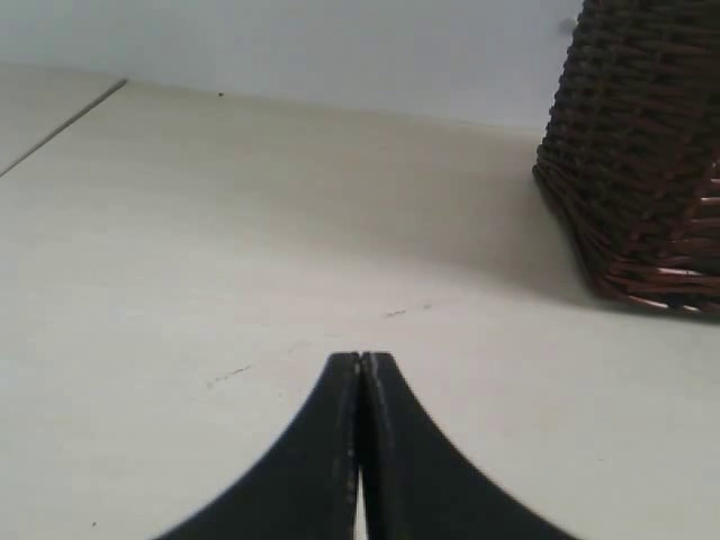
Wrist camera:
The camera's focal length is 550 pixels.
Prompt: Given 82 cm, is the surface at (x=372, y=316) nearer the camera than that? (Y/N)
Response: Y

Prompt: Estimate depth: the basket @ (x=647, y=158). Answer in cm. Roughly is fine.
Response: Roughly 36 cm

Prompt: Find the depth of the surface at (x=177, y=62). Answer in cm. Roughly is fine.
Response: Roughly 67 cm

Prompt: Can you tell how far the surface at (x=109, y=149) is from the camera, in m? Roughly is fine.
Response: Roughly 0.54 m

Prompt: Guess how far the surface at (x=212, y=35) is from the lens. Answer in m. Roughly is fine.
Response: Roughly 0.64 m

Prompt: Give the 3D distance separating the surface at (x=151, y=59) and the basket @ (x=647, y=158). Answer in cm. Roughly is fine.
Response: Roughly 56 cm

